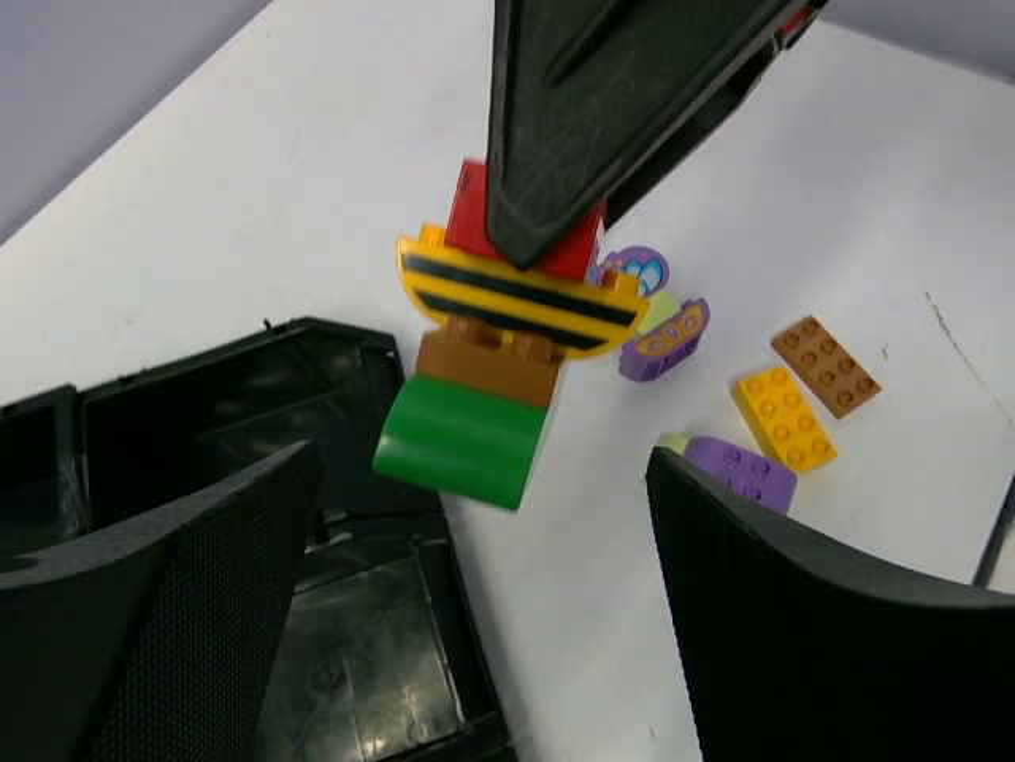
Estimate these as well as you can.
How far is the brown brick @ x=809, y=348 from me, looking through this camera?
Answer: 393 millimetres
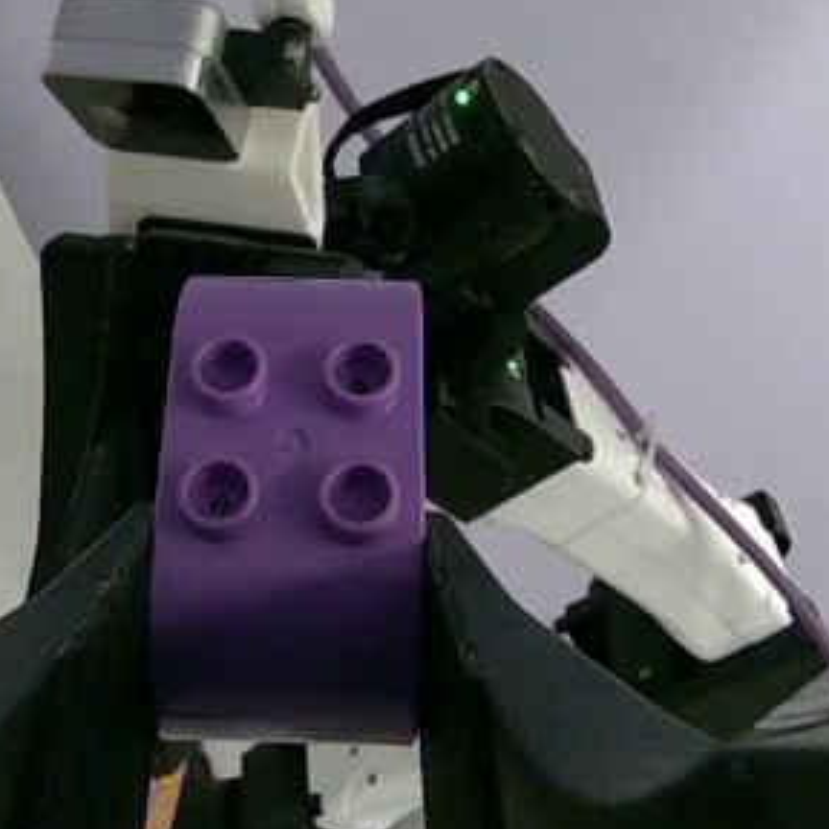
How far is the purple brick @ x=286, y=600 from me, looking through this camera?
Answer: 124 millimetres
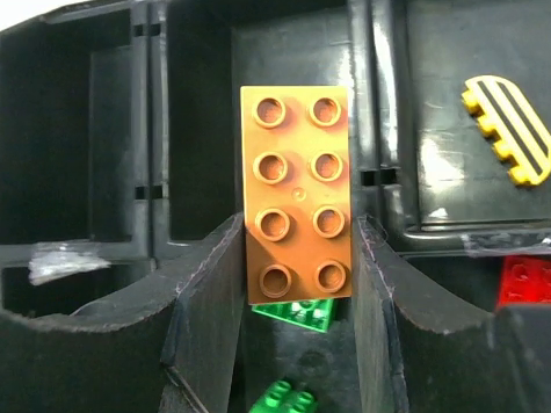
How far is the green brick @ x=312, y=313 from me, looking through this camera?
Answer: 274 millimetres
